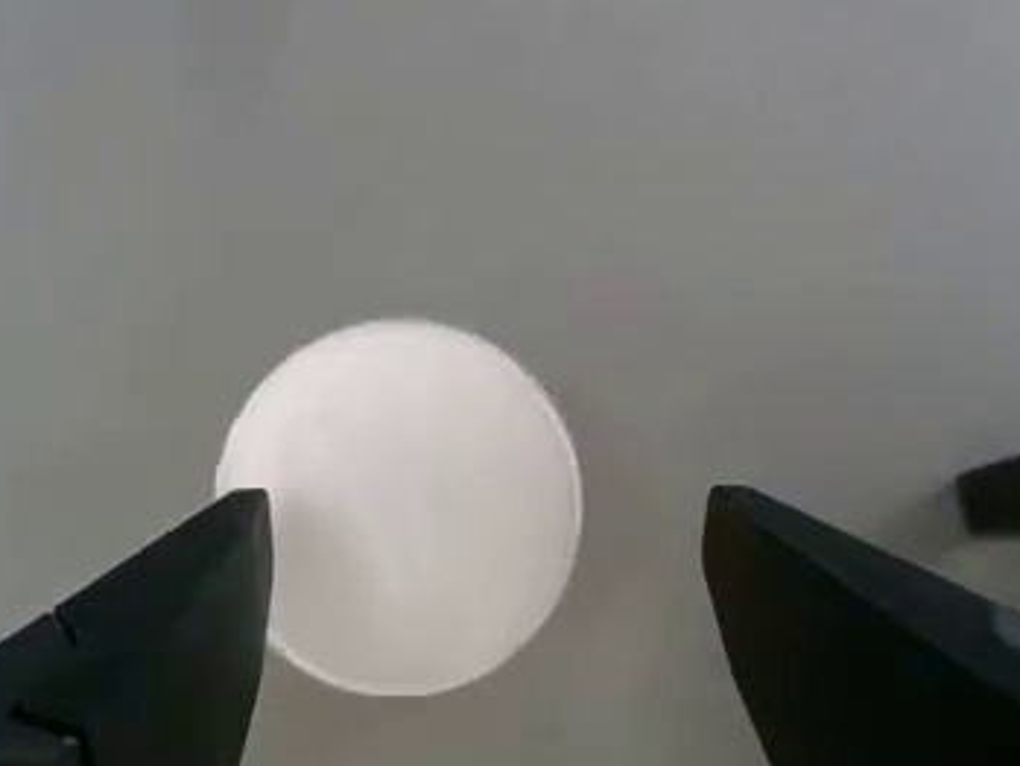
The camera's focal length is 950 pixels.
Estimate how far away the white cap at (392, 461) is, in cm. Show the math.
True size: about 4.4 cm
Edges: (347, 329), (467, 683)
Apparent size = sqrt((467 - 347)^2 + (683 - 329)^2) = 374 px
Distance = focal length * true size / apparent size = 950 * 4.4 / 374 = 11.2 cm
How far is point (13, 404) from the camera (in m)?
0.193
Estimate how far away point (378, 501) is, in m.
0.112
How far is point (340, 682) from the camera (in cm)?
10.9
